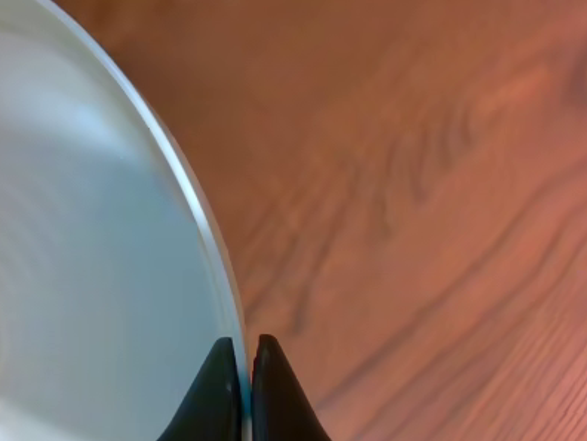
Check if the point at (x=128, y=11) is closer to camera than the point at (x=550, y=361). yes
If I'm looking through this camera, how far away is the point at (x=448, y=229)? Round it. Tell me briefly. Maybe 29 centimetres.
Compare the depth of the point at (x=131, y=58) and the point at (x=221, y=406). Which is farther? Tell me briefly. the point at (x=131, y=58)
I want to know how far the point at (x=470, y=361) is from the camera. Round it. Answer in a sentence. It's roughly 28 centimetres from the lens.
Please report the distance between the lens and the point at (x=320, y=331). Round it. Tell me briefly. About 25 centimetres.
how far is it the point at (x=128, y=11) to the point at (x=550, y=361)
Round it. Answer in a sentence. It comes to 31 centimetres.
